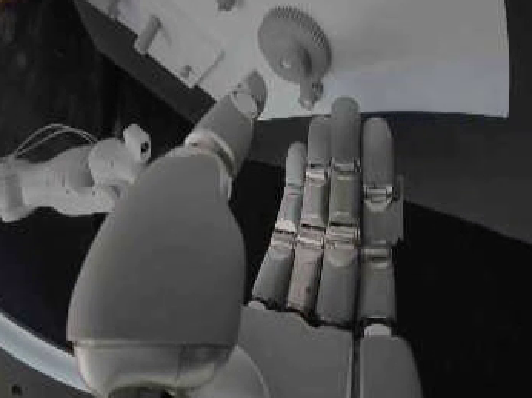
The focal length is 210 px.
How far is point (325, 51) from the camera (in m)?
0.130
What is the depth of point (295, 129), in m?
0.303
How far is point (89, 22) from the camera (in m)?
0.368
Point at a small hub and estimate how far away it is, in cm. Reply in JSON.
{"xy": [295, 45], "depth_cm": 13.3}
